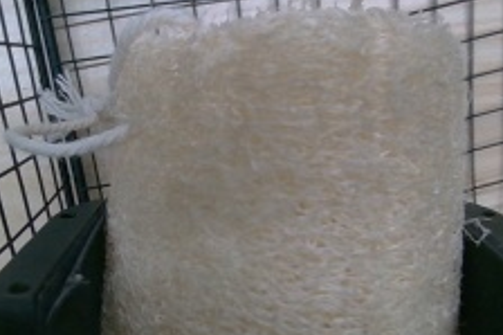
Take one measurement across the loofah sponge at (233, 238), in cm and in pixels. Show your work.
Physical size: about 5.8 cm
Endpoints: (110, 234), (460, 247)
Apparent size = sqrt((460 - 110)^2 + (247 - 234)^2) = 350 px
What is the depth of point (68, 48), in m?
0.149
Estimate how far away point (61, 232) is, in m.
0.083
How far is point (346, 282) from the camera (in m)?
0.069
